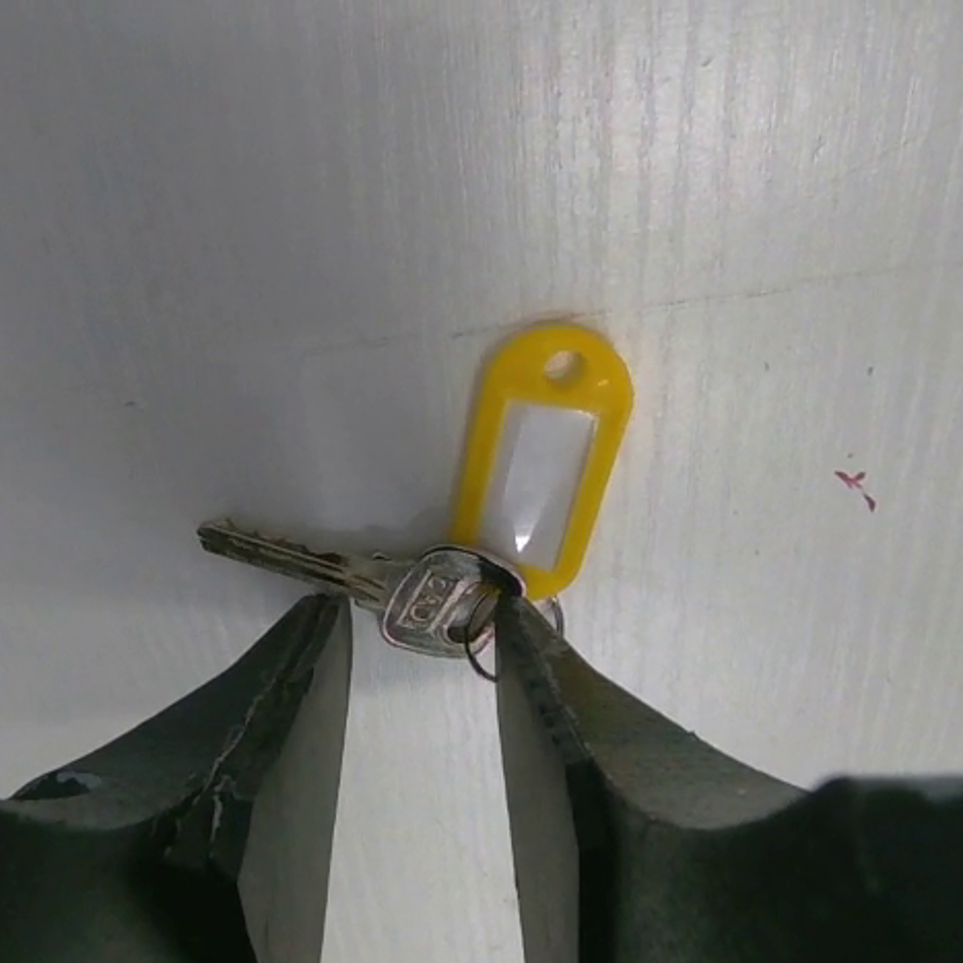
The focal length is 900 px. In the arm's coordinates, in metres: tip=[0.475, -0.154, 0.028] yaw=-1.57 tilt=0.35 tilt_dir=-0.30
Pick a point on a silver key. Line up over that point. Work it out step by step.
Silver key: at (425, 592)
Where the gripper would land: (419, 612)
Error right in the image ~ 0.001 m
Error up in the image ~ 0.005 m
Image right, in the arm's axes = (cos(yaw), sin(yaw)) = (cos(-1.57), sin(-1.57)) = (0.001, -1.000)
Image up, in the arm's axes = (-sin(yaw), cos(yaw)) = (1.000, 0.001)
Move = error right * image right + error up * image up = 0.001 * (0.001, -1.000) + 0.005 * (1.000, 0.001) = (0.005, -0.001) m
Target = tip + move = (0.475, -0.154) + (0.005, -0.001) = (0.480, -0.155) m
Length of the move = sqrt(0.005**2 + (-0.001)**2) = 0.005 m
Already lined up (within 0.02 m)? 0.005 < 0.02, so yes
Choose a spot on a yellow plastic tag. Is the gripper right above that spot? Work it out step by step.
Yellow plastic tag: at (559, 392)
Where the gripper would land: (419, 612)
Error right in the image ~ 0.021 m
Error up in the image ~ 0.038 m
Image right, in the arm's axes = (cos(yaw), sin(yaw)) = (cos(-1.57), sin(-1.57)) = (0.001, -1.000)
Image up, in the arm's axes = (-sin(yaw), cos(yaw)) = (1.000, 0.001)
Move = error right * image right + error up * image up = 0.021 * (0.001, -1.000) + 0.038 * (1.000, 0.001) = (0.038, -0.021) m
Target = tip + move = (0.475, -0.154) + (0.038, -0.021) = (0.513, -0.175) m
Length of the move = sqrt(0.038**2 + (-0.021)**2) = 0.043 m
Lined up (within 0.02 m)? 0.043 >= 0.02, so no
